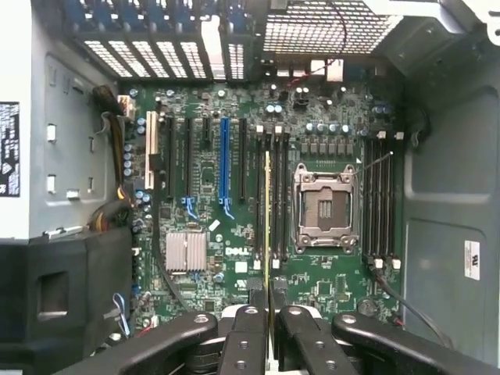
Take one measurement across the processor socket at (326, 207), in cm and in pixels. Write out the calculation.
Physical size ≈ 8.3 cm
Edge pixels: (326, 173), (326, 246)
Apparent size = 246 − 173 = 73 px
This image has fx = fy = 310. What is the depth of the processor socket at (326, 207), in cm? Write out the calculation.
Distance from the camera = focal length × physical size ÷ apparent size = 310 × 8.3 ÷ 73 = 35.2 cm
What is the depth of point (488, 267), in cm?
23.3
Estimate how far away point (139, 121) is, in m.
0.341
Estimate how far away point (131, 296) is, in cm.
34.2
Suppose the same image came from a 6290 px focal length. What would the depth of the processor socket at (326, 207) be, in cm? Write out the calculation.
Distance from the camera = focal length × physical size ÷ apparent size = 6290 × 8.3 ÷ 73 = 715.2 cm
